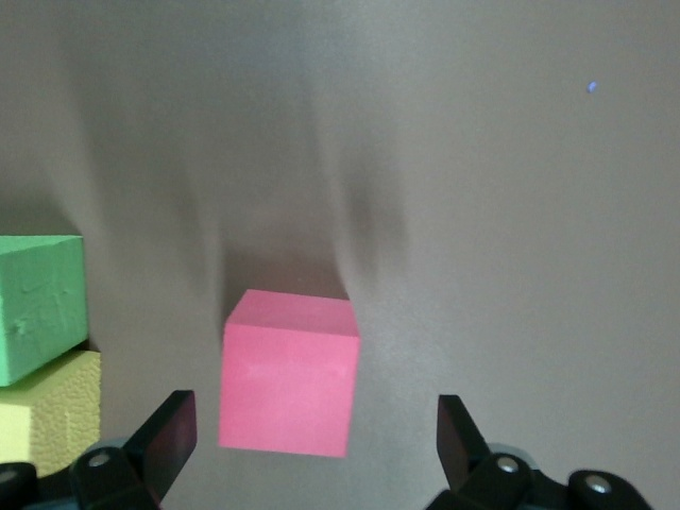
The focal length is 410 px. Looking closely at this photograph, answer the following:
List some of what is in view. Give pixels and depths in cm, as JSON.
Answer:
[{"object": "green block", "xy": [37, 302], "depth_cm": 19.2}, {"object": "yellow block", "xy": [48, 408], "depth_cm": 19.2}, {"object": "pink block", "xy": [289, 372], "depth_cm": 18.1}]

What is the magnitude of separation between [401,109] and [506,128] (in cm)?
5.9

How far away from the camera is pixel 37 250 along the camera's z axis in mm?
191

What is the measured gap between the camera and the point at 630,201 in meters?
0.234

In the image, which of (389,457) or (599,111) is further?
(389,457)

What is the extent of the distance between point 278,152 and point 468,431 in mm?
164

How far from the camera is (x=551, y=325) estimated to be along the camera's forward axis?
245 mm

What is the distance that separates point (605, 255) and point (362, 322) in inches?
5.78

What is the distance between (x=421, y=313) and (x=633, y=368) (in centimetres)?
13.9

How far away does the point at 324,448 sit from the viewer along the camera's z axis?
0.188 m

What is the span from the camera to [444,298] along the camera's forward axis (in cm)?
23.9

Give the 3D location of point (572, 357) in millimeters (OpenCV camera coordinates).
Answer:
(140, 60, 249)

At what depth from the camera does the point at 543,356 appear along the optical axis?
249 mm

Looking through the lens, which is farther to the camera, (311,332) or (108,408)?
(108,408)

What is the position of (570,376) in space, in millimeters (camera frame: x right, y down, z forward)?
(140, 72, 252)

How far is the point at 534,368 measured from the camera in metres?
0.250

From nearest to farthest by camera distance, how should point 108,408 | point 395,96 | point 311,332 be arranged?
point 311,332
point 395,96
point 108,408

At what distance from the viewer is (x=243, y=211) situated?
226mm
